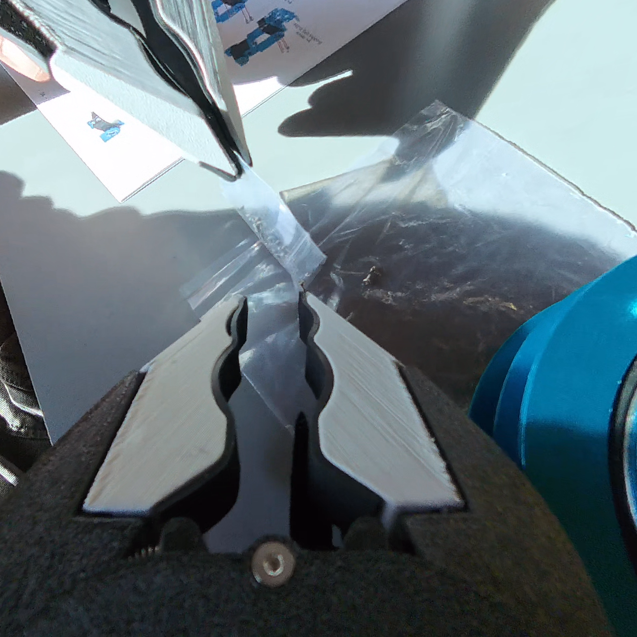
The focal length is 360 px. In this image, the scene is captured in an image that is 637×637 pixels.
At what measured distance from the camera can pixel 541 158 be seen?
0.199m

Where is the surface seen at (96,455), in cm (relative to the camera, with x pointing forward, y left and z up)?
(6.6, 4.4, -2.7)

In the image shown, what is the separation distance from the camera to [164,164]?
0.648 feet

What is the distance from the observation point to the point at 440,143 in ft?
0.667

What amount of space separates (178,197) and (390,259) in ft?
0.380

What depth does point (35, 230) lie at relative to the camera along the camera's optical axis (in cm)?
18.1

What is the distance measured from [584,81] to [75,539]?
0.960 ft

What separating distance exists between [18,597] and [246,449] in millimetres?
101

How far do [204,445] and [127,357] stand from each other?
109 mm

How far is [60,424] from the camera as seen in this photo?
14.5cm

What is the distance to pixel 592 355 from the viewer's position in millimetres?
83

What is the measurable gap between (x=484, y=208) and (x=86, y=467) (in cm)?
19.3

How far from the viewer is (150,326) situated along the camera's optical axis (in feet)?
0.534

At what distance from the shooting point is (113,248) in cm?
17.8

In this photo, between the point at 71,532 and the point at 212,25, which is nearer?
the point at 71,532

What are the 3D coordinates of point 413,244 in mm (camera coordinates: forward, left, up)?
(181, -43, 35)

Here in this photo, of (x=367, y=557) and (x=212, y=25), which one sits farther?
(x=212, y=25)

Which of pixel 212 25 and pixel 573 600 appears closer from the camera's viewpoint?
pixel 573 600

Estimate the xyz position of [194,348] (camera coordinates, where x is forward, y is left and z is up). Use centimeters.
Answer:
(9.8, 3.6, -0.9)

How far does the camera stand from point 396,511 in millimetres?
63

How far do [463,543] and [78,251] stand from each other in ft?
0.665
